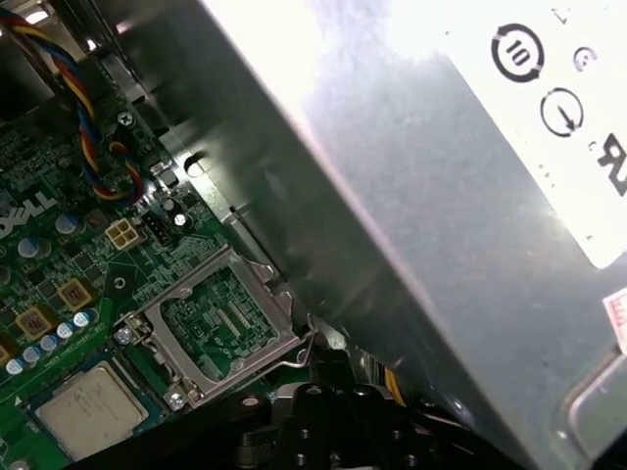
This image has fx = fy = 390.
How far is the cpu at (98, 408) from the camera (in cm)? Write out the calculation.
Physical size ≈ 3.3 cm
Edge pixels: (59, 441), (126, 386)
Apparent size = sqrt((126 - 59)^2 + (441 - 386)^2) = 87 px
Distance = focal length * physical size / apparent size = 390 * 3.3 / 87 = 14.8 cm
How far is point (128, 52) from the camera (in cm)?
13.5
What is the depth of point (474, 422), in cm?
5.2
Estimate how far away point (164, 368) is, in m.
0.17
